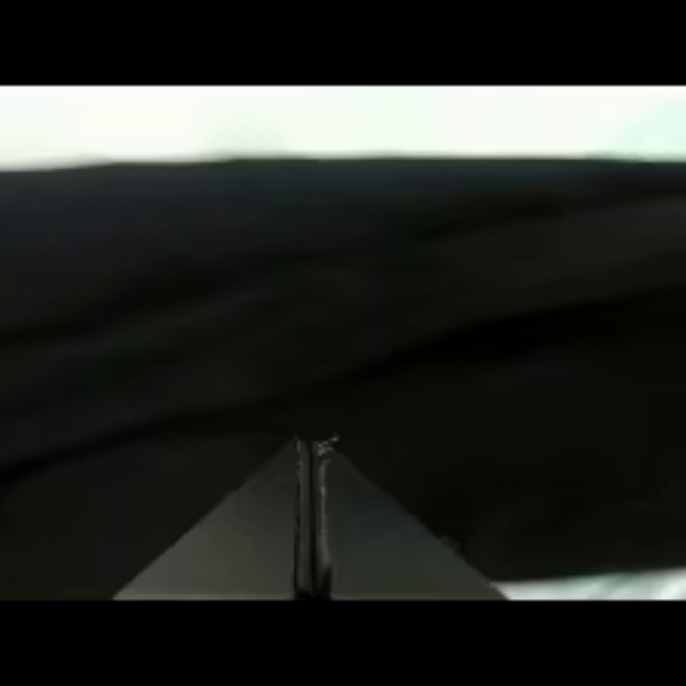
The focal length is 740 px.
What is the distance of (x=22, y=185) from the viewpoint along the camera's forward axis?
0.24 metres

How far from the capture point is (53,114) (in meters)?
0.24

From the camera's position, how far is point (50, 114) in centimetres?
24.1

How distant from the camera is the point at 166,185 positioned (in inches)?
10.45
